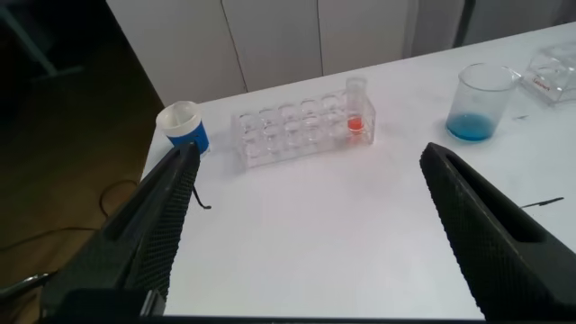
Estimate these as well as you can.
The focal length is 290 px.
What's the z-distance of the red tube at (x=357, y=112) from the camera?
19.2 in

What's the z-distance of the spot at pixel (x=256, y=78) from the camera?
57.5 in

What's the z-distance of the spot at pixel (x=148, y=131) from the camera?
76.0 in

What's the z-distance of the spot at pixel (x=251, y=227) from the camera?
17.2 in

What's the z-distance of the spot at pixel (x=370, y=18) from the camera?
45.7 in

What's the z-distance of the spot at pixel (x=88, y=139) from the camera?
78.4 in

